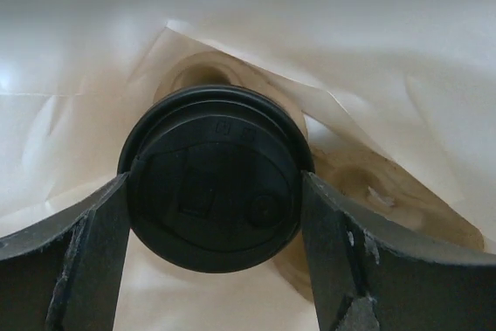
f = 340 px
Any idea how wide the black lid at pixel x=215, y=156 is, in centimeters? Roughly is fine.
8cm.
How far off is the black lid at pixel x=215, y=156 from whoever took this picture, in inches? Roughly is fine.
5in.
